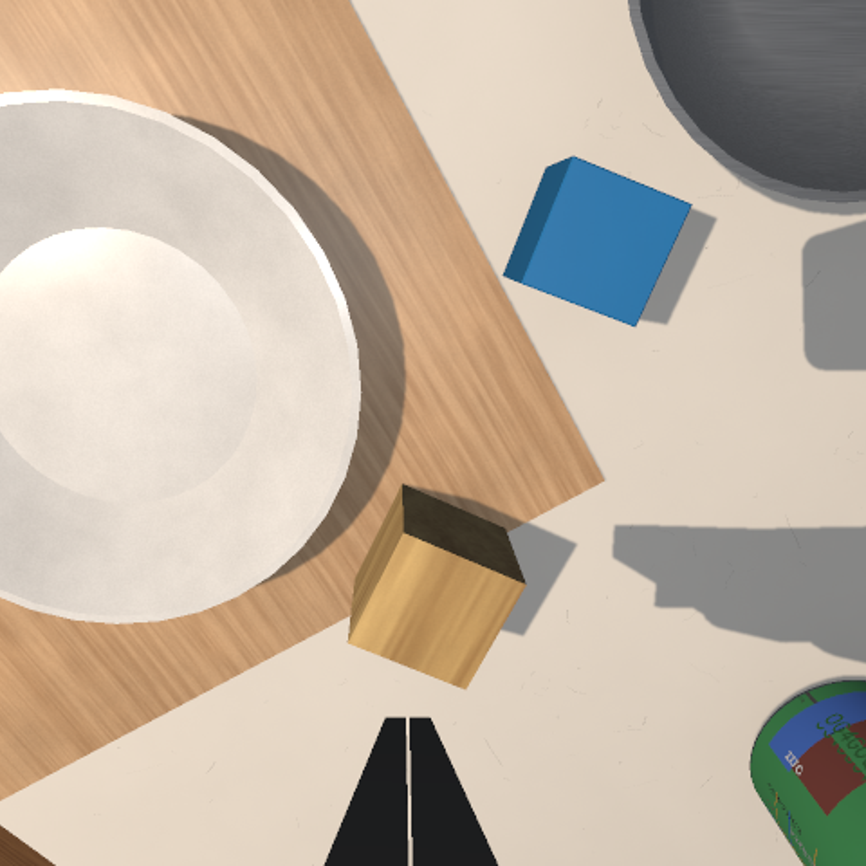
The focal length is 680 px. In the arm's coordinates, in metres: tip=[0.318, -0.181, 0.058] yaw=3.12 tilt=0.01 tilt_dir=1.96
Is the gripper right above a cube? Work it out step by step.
Cube: at (433, 589)
Where the gripper would land: (402, 541)
Gap right in the picture: about 0.009 m
Gap up in the picture: about -0.017 m
Picture right, in the arm's axes = (cos(yaw), sin(yaw)) = (cos(3.12), sin(3.12)) = (-1.000, 0.022)
Picture up, in the arm's axes = (-sin(yaw), cos(yaw)) = (-0.022, -1.000)
Move = gap right * picture right + gap up * picture up = 0.009 * (-1.000, 0.022) + (-0.017) * (-0.022, -1.000) = (-0.009, 0.017) m
Goal = tip + move = (0.318, -0.181) + (-0.009, 0.017) = (0.309, -0.164) m
Distance to move = sqrt((-0.009)^2 + 0.017^2) = 0.019 m
Lined up (within 0.02 m)? 0.019 < 0.02, so yes
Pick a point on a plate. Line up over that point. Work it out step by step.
Plate: at (87, 356)
Where the gripper would land: (402, 541)
Gap right in the picture: about -0.108 m
Gap up in the picture: about 0.054 m
Picture right, in the arm's axes = (cos(yaw), sin(yaw)) = (cos(3.12), sin(3.12)) = (-1.000, 0.022)
Picture up, in the arm's axes = (-sin(yaw), cos(yaw)) = (-0.022, -1.000)
Move = gap right * picture right + gap up * picture up = -0.108 * (-1.000, 0.022) + 0.054 * (-0.022, -1.000) = (0.107, -0.056) m
Goal = tip + move = (0.318, -0.181) + (0.107, -0.056) = (0.425, -0.237) m
Distance to move = sqrt(0.107^2 + (-0.056)^2) = 0.121 m
Lined up before the move (within 0.02 m)? 0.121 >= 0.02, so no
